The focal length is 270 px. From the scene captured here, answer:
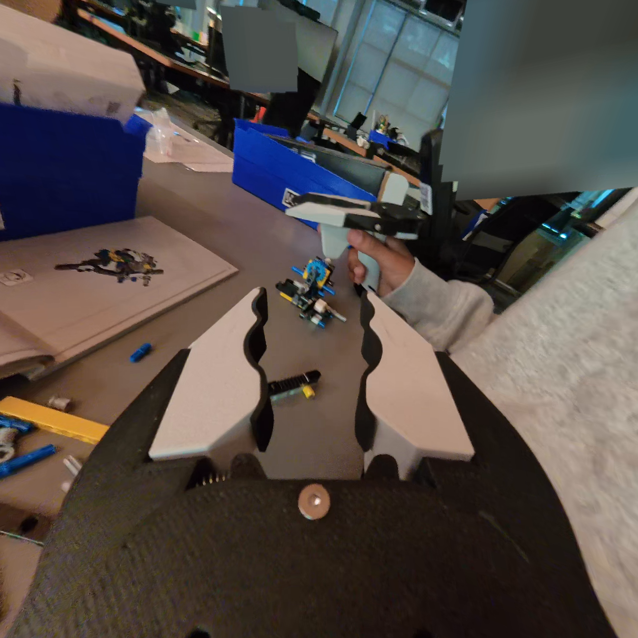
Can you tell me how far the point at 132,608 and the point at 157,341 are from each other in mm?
195

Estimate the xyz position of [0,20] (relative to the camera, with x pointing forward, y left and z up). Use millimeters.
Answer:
(159, 188, 177)

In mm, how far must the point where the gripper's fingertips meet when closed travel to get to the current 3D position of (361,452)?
132

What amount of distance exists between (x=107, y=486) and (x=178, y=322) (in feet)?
0.62

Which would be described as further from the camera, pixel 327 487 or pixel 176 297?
pixel 176 297

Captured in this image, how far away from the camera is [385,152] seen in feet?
4.98

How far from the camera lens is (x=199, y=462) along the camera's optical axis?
0.06 metres

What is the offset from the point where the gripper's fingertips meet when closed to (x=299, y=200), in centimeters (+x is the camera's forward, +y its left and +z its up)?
(18.7, 2.5, 13.6)

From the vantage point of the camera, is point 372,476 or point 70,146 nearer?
point 372,476

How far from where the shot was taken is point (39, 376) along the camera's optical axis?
0.15 m

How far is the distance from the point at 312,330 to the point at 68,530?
0.24m

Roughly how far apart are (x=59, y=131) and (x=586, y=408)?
1.400 ft

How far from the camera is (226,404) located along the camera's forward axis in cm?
7.3

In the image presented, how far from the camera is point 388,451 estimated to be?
0.07m

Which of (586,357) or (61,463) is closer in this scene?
(61,463)

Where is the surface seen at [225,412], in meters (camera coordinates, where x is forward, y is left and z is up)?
(0.071, 0.025, -0.025)

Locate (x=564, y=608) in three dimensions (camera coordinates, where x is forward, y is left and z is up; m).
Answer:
(0.041, -0.038, -0.044)

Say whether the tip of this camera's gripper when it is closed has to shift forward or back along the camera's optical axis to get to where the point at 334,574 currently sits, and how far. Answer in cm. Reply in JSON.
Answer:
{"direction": "back", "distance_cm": 11.1}

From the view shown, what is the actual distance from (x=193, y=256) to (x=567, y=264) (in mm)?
378

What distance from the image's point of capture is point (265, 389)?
78 mm

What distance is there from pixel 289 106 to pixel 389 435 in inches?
106.85

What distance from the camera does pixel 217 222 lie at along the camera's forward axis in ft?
1.25

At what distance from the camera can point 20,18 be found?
16.5 centimetres

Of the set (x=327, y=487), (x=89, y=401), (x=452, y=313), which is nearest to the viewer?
(x=327, y=487)

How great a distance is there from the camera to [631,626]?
0.12m

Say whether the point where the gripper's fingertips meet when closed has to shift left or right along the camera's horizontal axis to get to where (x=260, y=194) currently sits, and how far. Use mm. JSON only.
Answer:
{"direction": "left", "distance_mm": 113}

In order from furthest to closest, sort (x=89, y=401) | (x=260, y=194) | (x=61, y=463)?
1. (x=260, y=194)
2. (x=89, y=401)
3. (x=61, y=463)
